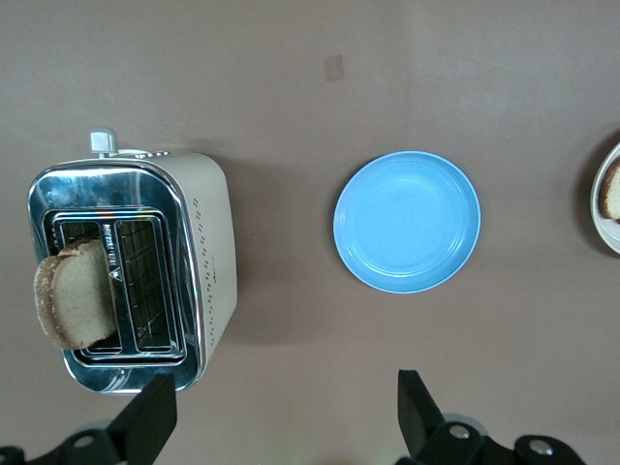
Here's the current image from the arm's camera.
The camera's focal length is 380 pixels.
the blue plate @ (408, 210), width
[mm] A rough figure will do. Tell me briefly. About 198 millimetres across.
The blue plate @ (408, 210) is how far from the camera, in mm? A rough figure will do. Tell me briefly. Roughly 521 millimetres from the viewpoint.
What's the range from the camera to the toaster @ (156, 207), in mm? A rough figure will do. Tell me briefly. It's about 344 millimetres away.
